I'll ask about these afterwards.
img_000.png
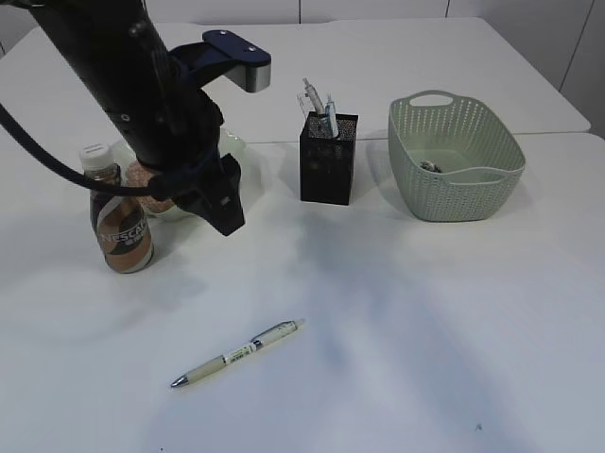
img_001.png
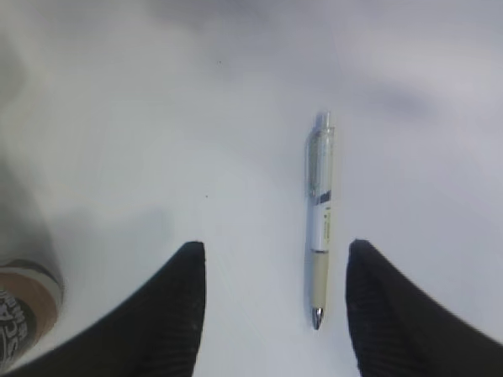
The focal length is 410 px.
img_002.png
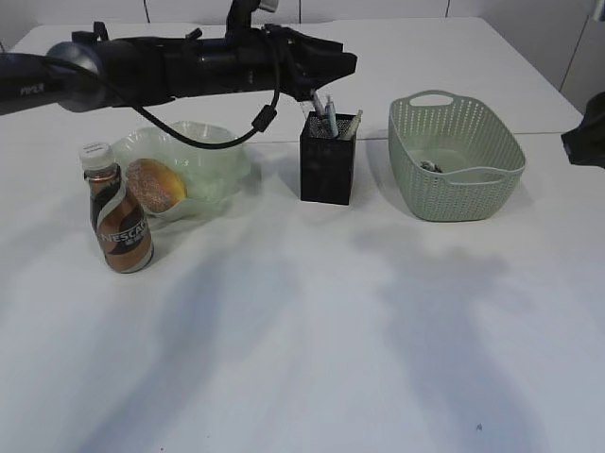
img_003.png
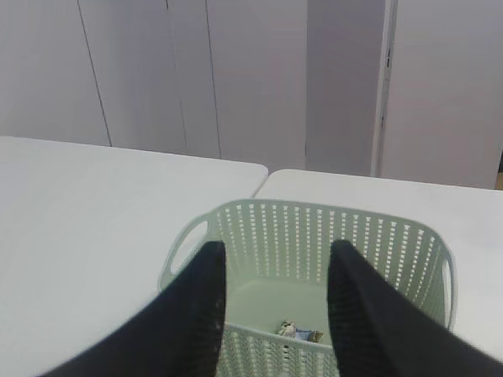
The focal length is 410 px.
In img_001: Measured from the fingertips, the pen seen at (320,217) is 6.1 inches away.
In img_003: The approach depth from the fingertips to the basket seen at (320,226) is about 9.8 inches.
